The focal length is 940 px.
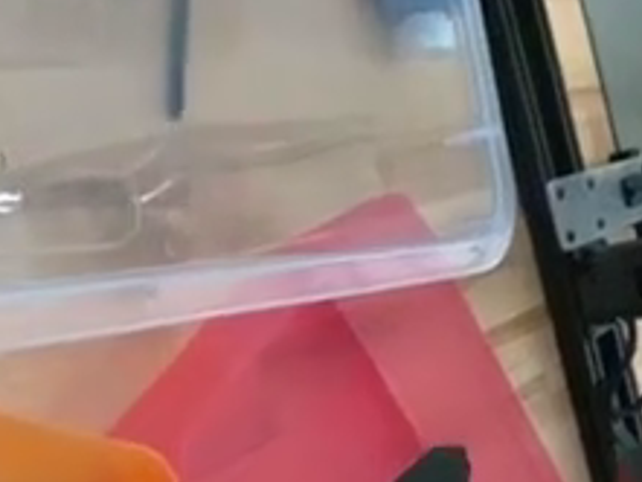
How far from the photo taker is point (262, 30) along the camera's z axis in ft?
1.594

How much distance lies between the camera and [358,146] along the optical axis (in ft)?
1.726

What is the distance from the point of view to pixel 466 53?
1.137 feet

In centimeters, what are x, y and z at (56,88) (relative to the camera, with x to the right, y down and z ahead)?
(-10.1, -5.8, 39.2)

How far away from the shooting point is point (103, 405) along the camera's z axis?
0.377 meters

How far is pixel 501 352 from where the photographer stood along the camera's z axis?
0.596 metres

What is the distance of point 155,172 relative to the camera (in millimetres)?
419

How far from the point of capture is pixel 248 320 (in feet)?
1.447

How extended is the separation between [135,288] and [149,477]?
11.4cm

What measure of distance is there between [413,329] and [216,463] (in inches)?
4.93

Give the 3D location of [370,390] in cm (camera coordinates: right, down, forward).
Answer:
(2.7, 7.9, 49.4)

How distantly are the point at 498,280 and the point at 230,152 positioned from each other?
22.9 centimetres

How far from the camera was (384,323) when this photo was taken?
1.591 feet

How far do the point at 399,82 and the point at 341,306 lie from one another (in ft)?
0.503

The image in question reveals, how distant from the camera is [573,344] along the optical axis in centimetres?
64.6

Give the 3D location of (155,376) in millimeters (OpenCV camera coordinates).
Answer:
(-66, 56, 397)
